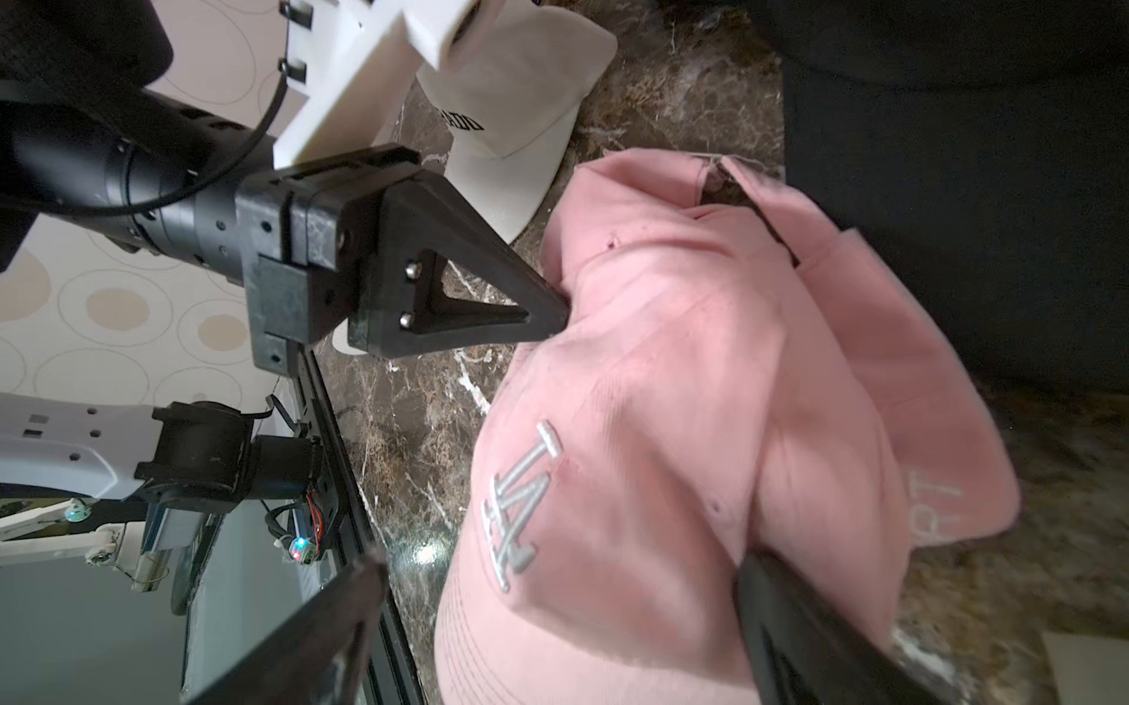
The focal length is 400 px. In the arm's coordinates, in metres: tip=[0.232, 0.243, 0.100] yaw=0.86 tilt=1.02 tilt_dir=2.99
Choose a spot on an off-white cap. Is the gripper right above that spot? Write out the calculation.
Off-white cap: pixel (507, 104)
Going straight down, the gripper lands at: (712, 548)
Error right in the picture ≈ -0.090 m
Error up in the picture ≈ 0.251 m
Picture right, in the arm's axes = (cos(yaw), sin(yaw)) = (cos(0.86), sin(0.86)) = (0.652, 0.758)
Picture up, in the arm's axes = (-sin(yaw), cos(yaw)) = (-0.758, 0.652)
Move = error right · picture right + error up · picture up = -0.090 · (0.652, 0.758) + 0.251 · (-0.758, 0.652) = (-0.249, 0.095) m
Goal = tip + move = (0.232, 0.243) + (-0.249, 0.095) = (-0.017, 0.338) m
Length of the move = √((-0.249)² + 0.095²) = 0.267 m
Lined up (within 0.02 m)? 0.267 ≥ 0.02, so no
